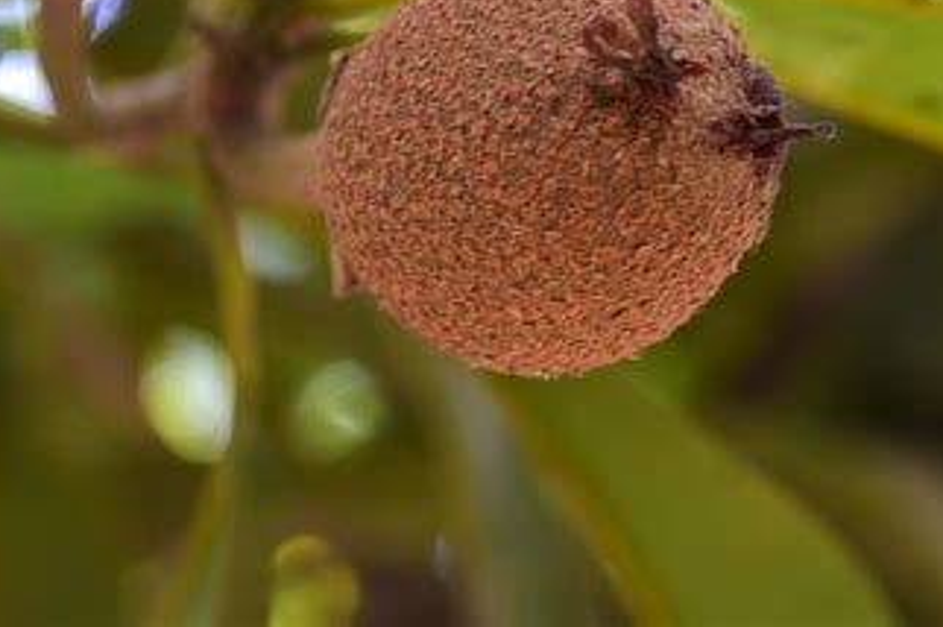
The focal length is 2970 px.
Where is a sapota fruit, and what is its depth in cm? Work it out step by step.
Position in the image: (549, 159)
Opposite edges: (326, 218), (824, 130)
Span in pixels = sqrt((824 - 326)^2 + (218 - 130)^2) = 506 px
Actual span: about 5.1 cm
Distance = focal length * actual span / span in pixels = 2970 * 5.1 / 506 = 29.9 cm
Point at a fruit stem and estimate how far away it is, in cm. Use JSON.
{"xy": [68, 19], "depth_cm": 37.3}
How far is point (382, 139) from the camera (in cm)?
31.0
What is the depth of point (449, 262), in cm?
30.5
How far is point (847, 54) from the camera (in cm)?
41.3
